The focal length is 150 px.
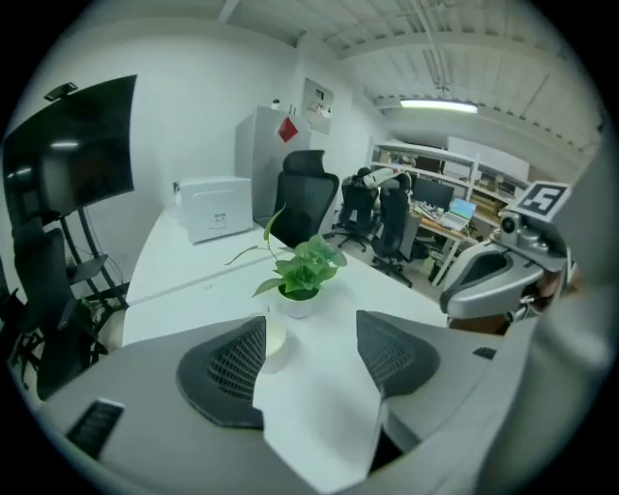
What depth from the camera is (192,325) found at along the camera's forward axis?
252mm

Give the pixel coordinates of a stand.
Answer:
[88, 268]

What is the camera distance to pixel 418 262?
6.352 ft

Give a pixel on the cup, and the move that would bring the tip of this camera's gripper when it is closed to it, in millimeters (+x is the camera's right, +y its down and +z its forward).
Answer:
[275,338], offset (-62, 92, 86)

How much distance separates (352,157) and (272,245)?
7.381 feet

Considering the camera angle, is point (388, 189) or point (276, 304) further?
point (388, 189)

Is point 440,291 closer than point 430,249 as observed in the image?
Yes

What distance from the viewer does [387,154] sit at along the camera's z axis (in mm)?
2315

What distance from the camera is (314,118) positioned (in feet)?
4.31

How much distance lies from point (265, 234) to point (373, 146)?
3180 millimetres

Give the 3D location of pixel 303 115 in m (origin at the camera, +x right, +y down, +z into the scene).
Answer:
(-0.076, -1.333, 1.214)

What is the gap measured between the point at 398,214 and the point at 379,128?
2.69 m

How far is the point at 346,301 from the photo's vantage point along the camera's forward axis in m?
0.38

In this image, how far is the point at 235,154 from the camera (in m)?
1.09

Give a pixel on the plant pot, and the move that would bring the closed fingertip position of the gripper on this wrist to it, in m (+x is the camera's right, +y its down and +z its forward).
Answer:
(298,302), offset (-0.032, 0.063, 0.169)

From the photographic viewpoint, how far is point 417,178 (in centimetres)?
181.3

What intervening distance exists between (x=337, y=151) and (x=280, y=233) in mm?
1532

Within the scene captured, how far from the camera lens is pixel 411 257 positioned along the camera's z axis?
45.55 inches

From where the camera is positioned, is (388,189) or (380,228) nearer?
(388,189)

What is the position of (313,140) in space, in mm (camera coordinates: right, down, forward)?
(37, -1180, 1453)
